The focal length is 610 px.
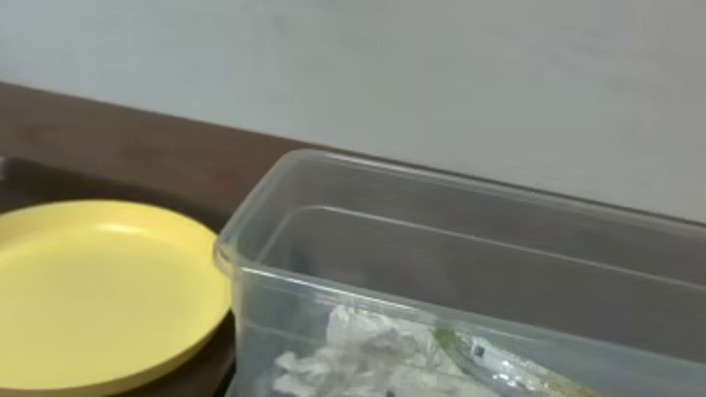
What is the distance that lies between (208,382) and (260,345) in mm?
65

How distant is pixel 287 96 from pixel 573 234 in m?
0.359

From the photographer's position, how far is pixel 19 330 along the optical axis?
33.3cm

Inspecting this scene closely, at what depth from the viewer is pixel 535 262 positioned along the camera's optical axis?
0.353 m

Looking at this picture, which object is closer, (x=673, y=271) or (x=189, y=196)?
(x=673, y=271)

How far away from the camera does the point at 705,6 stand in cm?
50.7

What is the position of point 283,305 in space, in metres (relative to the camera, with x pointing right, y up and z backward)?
(-0.029, -0.046, -0.256)

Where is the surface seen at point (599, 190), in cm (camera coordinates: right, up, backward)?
(23.6, 0.6, -58.8)

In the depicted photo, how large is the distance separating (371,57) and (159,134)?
0.224m

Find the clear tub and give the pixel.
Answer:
(561, 264)

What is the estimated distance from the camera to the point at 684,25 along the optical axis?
51.6cm

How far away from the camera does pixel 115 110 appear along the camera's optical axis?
65.6 cm

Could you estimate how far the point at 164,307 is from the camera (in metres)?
0.364

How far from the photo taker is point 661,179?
571 millimetres

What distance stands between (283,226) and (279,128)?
333 millimetres

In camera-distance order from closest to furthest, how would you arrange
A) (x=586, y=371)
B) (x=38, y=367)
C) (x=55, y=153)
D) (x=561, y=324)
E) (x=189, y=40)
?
(x=586, y=371)
(x=38, y=367)
(x=561, y=324)
(x=55, y=153)
(x=189, y=40)

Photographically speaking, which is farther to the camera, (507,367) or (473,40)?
(473,40)

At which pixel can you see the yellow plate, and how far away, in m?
(61, 298), 0.361 m

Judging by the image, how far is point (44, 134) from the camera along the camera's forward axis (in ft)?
1.908
